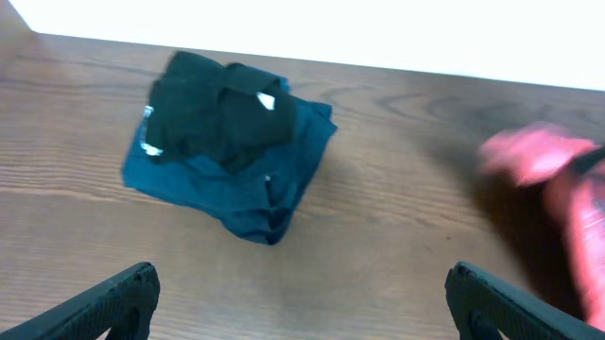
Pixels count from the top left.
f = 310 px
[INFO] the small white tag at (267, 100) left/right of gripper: Left.
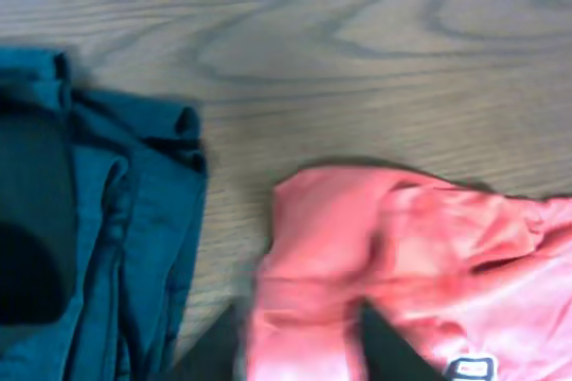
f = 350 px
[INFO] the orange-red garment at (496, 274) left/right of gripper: Right.
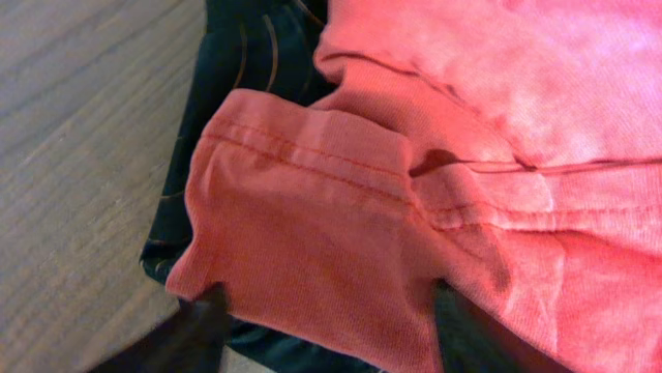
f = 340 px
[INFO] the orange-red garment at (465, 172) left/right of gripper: Right.
